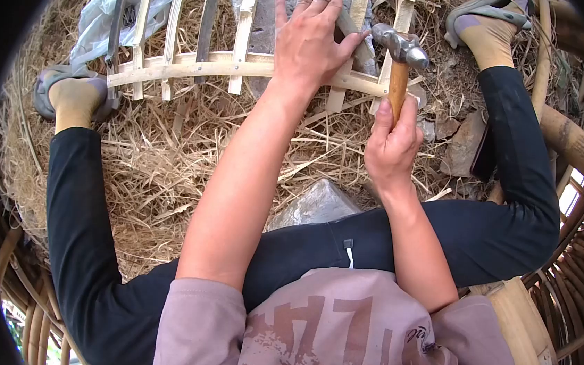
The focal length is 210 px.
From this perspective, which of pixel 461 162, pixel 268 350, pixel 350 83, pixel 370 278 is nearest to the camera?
pixel 268 350

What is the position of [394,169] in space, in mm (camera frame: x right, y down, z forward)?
(124, -18, 240)

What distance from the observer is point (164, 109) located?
35.7 centimetres

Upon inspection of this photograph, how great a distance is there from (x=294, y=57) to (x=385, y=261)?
331 millimetres

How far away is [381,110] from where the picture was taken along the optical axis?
226 millimetres

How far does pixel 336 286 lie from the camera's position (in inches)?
8.16

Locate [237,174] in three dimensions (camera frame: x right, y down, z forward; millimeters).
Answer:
(-54, -9, 207)

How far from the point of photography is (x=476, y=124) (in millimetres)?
335

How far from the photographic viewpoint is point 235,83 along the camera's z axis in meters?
0.28

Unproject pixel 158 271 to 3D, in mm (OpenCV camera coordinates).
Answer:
(-182, 114, 227)

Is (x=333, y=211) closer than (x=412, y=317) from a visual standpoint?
No

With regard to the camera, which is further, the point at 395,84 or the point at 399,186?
the point at 399,186

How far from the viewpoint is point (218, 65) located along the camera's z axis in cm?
25.4

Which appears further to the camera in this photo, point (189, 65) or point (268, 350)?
point (189, 65)

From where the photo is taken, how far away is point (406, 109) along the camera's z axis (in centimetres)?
20.5

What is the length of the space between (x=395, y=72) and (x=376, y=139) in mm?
86

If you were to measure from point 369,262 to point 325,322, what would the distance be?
6.41 inches

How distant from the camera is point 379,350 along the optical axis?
138mm

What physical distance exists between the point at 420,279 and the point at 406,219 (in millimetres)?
90

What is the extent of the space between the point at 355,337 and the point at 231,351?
116 mm

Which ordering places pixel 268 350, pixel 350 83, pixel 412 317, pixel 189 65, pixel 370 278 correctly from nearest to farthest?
1. pixel 268 350
2. pixel 412 317
3. pixel 370 278
4. pixel 189 65
5. pixel 350 83

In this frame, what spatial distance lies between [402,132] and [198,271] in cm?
26.1

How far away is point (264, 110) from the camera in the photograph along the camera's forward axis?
0.22 m
